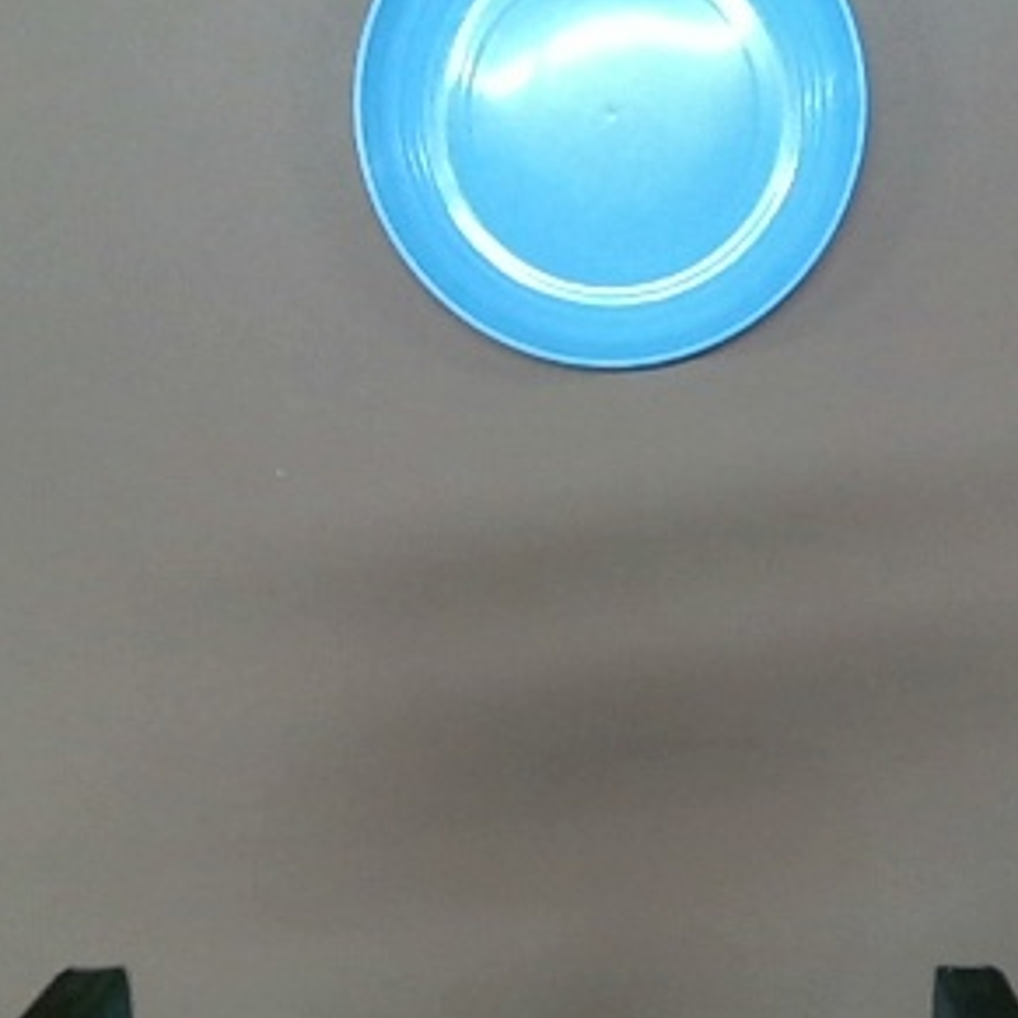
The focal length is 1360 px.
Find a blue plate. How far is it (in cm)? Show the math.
Position in the image: (606, 64)
Endpoints: (355, 103), (865, 103)
Size in pixels = 865 - 355 = 510 px
True size: about 19.8 cm
Depth = focal length * true size / size in pixels = 1360 * 19.8 / 510 = 52.8 cm
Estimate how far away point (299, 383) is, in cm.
56.9
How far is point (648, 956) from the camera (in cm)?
61.9
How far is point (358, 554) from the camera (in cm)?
58.3
